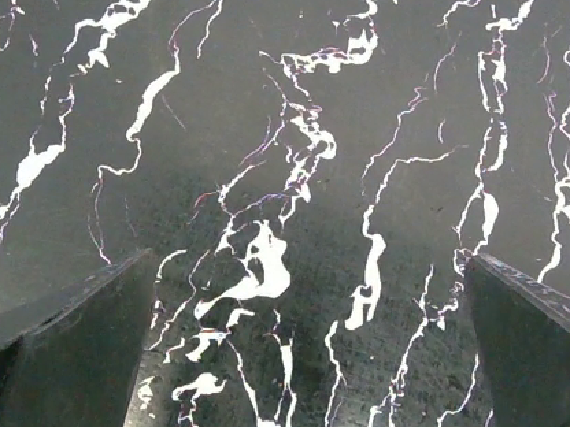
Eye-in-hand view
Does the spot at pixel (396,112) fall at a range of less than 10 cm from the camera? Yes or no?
no

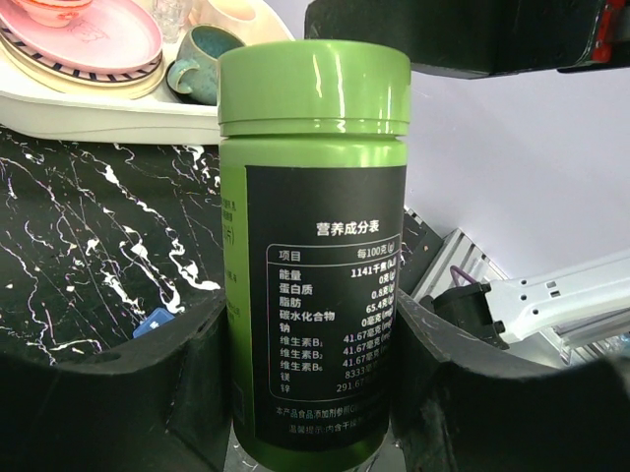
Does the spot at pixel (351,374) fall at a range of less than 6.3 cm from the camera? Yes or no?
no

